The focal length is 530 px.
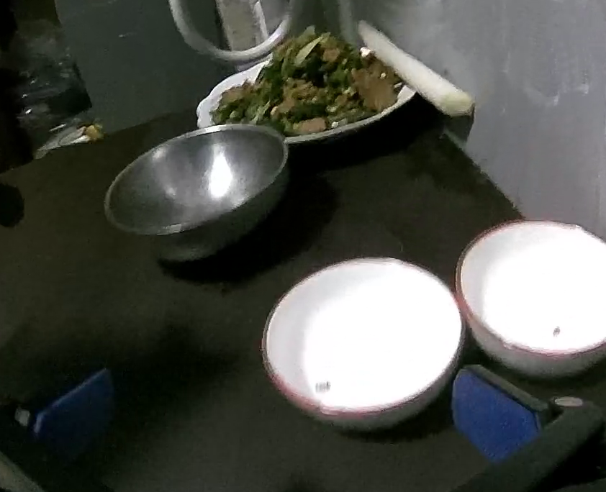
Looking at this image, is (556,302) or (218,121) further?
(218,121)

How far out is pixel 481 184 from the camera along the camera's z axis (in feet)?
1.202

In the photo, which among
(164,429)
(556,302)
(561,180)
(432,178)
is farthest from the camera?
(432,178)

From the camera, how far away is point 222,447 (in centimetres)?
24.3

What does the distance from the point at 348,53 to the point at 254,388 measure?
0.295 meters

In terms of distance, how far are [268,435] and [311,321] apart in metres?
0.059

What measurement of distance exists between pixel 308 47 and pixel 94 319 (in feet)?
0.880

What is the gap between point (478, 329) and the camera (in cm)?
22.5

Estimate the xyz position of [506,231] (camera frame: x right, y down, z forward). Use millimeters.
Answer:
(107, -7, 267)

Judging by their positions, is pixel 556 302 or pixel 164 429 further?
pixel 164 429

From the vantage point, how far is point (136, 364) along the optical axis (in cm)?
29.6

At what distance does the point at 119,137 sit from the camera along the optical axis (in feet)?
1.852

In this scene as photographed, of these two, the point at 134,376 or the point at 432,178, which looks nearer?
the point at 134,376

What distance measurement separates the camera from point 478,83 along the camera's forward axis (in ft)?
1.163

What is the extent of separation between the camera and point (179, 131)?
21.07 inches

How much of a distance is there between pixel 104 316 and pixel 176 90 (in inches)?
36.94

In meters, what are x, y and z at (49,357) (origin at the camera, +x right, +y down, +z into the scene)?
(-0.163, 0.072, 0.313)

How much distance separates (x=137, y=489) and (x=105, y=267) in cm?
19.2

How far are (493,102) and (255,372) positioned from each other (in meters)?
0.237

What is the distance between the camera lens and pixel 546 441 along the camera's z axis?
2.95 inches

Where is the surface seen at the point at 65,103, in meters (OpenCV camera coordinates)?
(-0.780, -0.468, 1.603)

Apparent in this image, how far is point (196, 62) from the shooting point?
1.135 meters

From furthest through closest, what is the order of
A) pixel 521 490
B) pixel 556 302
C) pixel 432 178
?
1. pixel 432 178
2. pixel 556 302
3. pixel 521 490
